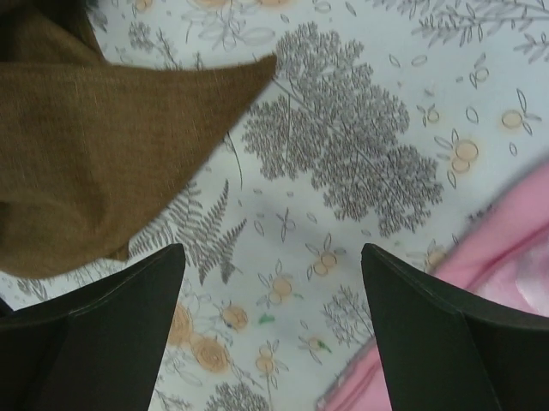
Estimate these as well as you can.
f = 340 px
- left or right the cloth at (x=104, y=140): left
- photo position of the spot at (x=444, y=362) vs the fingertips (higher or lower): lower
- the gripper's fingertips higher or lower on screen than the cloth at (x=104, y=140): lower
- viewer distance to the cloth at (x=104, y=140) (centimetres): 22.2
